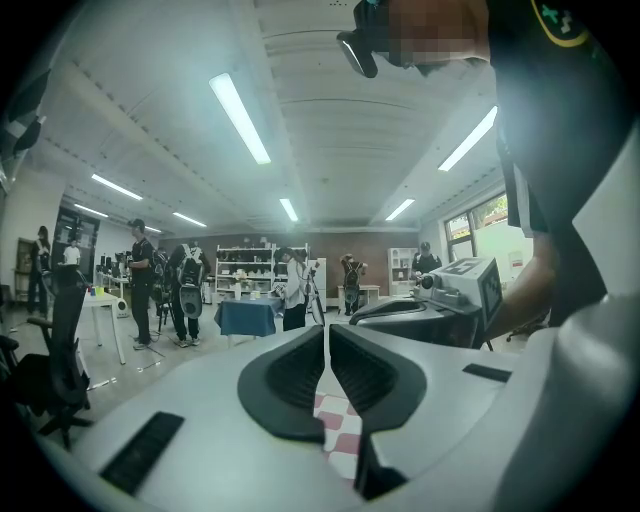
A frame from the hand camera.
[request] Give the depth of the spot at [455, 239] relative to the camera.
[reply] 140.5 in
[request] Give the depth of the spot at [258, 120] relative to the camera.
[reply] 53.6 in
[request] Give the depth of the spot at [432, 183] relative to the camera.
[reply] 100.5 in
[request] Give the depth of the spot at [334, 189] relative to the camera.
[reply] 118.9 in
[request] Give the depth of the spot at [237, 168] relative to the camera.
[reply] 86.7 in
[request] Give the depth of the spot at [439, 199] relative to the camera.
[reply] 124.4 in
